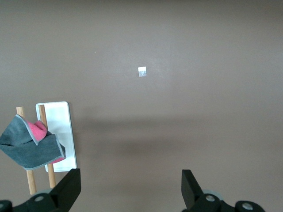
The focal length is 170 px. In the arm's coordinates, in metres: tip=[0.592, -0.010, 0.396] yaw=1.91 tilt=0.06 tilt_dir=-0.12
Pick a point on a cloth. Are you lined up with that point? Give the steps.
Cloth: pixel (31, 146)
Where the gripper would land: (143, 109)
Gap right in the image: about -0.282 m
Gap up in the image: about -0.070 m
Image right, in the arm's axes = (cos(yaw), sin(yaw)) = (cos(1.91), sin(1.91)) = (-0.333, 0.943)
Image up, in the arm's axes = (-sin(yaw), cos(yaw)) = (-0.943, -0.333)
Move = gap right * image right + gap up * image up = -0.282 * (-0.333, 0.943) + (-0.070) * (-0.943, -0.333) = (0.160, -0.243) m
New position = tip + move = (0.592, -0.010) + (0.160, -0.243) = (0.752, -0.253) m
Distance to move = sqrt(0.160^2 + (-0.243)^2) = 0.291 m
Lined up (within 0.02 m)? 0.291 >= 0.02, so no
